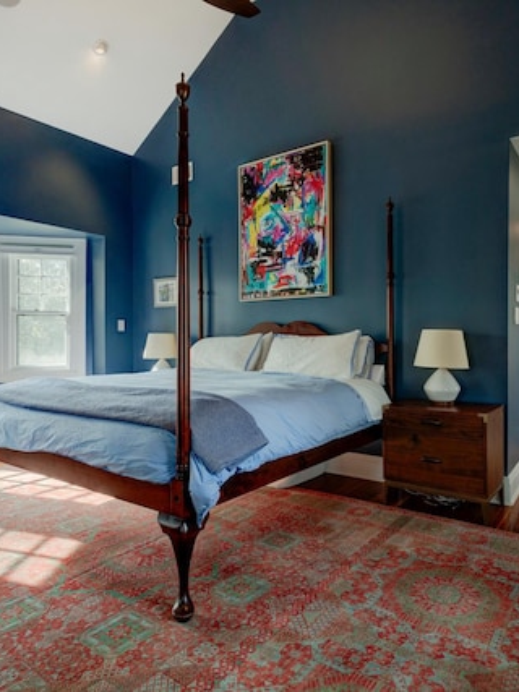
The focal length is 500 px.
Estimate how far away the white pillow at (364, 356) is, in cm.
365.4
